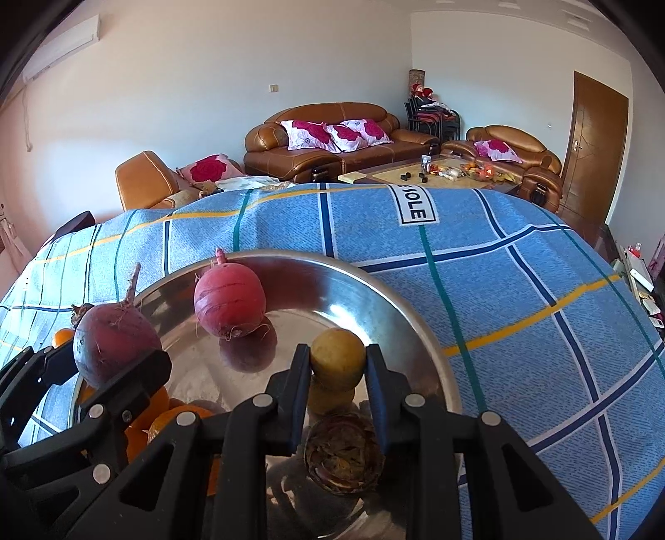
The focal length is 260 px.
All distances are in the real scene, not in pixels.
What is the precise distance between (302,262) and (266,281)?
0.032 meters

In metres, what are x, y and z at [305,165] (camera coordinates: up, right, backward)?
(0.899, -0.225, -1.755)

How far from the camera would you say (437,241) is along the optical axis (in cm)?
19.9

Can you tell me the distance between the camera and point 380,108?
9.048ft

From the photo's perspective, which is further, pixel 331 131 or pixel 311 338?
pixel 331 131

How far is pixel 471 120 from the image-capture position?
2.773m

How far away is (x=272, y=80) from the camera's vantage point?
1948 millimetres

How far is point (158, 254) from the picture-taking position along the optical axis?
0.206 meters

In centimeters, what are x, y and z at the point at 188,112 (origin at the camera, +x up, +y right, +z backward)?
(157.3, -132.8, -163.1)

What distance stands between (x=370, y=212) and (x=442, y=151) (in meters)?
3.174

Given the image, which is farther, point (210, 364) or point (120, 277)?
point (120, 277)

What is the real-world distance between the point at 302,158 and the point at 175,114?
1.322 metres

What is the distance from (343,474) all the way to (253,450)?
0.056m

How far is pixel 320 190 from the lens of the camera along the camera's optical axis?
0.716 ft

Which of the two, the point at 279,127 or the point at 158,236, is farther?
the point at 279,127

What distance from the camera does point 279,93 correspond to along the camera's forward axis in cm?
207.7

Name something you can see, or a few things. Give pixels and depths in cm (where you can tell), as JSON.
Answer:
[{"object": "brown husked fruit", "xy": [342, 452], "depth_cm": 9.4}, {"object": "small yellow fruit", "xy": [337, 360], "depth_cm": 10.5}, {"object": "dark purple beet", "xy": [114, 345]}, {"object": "pink radish", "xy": [229, 301], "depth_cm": 14.8}, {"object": "steel bowl", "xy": [411, 329], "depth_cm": 13.4}]

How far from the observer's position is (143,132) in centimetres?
144.0
